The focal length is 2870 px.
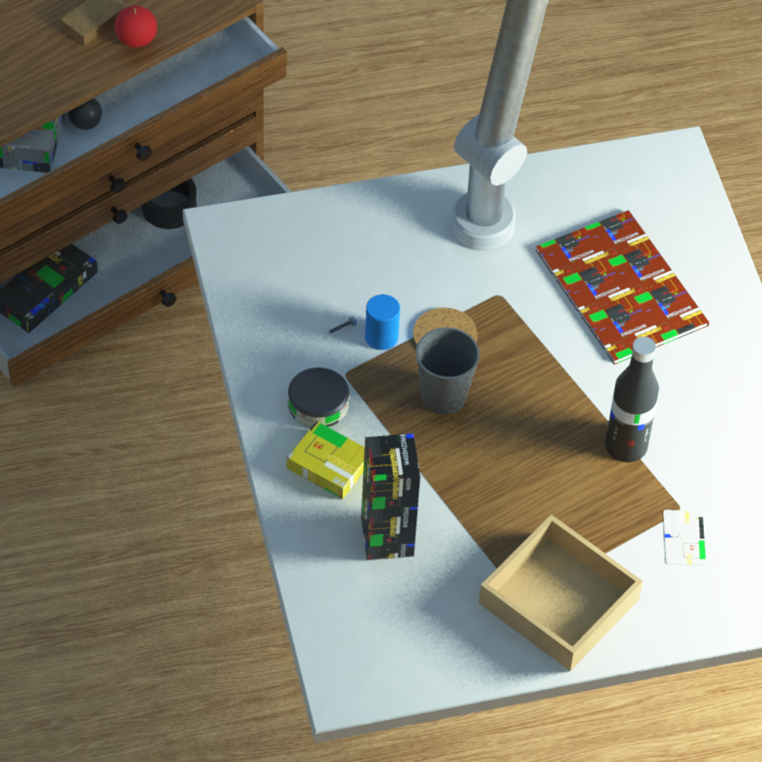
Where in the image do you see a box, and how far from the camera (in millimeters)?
[328,459], 3919 millimeters

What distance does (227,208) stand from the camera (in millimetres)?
4204

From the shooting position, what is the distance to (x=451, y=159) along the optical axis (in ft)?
17.117

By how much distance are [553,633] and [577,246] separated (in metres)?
0.679

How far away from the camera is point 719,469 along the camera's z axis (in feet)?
13.004

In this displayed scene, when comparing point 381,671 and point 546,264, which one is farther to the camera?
point 546,264

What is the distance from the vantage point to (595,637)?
3.769 meters

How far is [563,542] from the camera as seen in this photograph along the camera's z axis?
3863 millimetres

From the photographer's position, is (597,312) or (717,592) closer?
(717,592)

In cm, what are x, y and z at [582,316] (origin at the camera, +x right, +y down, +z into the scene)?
(28.8, -9.2, 410.8)

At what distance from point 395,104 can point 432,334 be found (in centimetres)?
140.4

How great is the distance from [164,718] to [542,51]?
61.79 inches

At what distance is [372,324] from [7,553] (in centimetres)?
97.1

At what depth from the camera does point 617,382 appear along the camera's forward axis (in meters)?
3.864

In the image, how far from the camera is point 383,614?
380.9 cm

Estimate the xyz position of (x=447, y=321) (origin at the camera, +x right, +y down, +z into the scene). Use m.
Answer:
(0.095, -0.084, 4.091)

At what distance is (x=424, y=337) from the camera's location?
3948 millimetres

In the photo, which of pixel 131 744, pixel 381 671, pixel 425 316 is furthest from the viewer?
pixel 131 744
